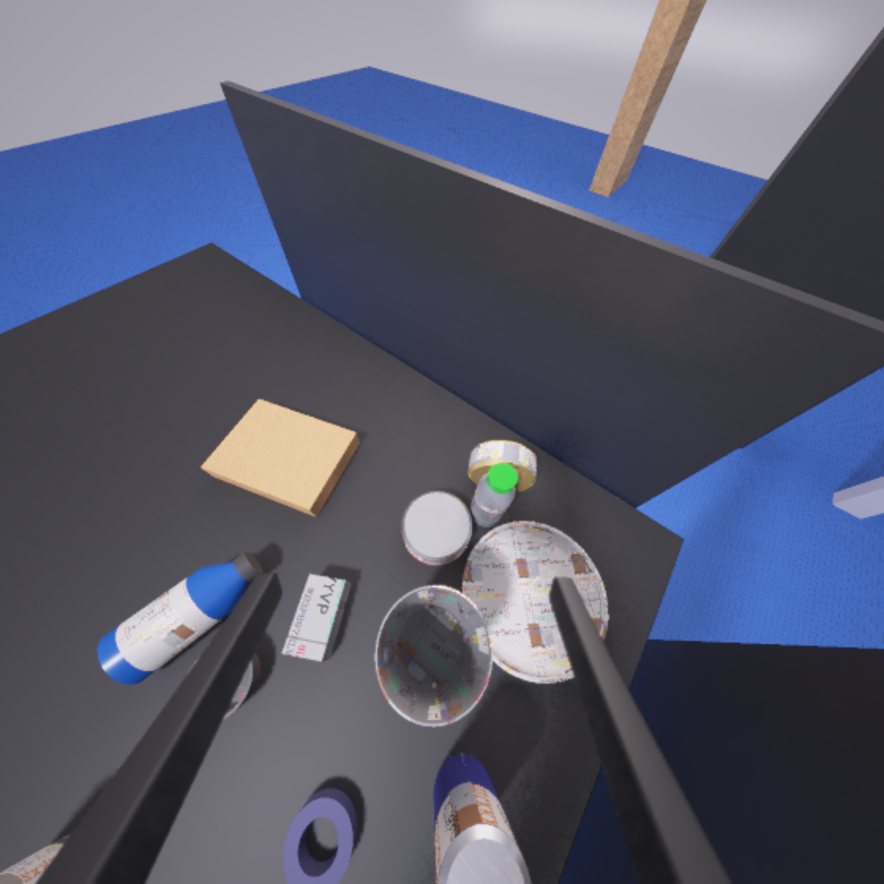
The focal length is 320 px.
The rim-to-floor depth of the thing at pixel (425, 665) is 13 centimetres.
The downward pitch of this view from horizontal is 59°.
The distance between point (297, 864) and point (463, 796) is 16 centimetres.
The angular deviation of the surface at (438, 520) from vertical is 90°.
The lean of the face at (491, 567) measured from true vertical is 90°.
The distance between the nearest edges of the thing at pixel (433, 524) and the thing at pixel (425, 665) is 4 centimetres.
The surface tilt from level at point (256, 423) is 0°.
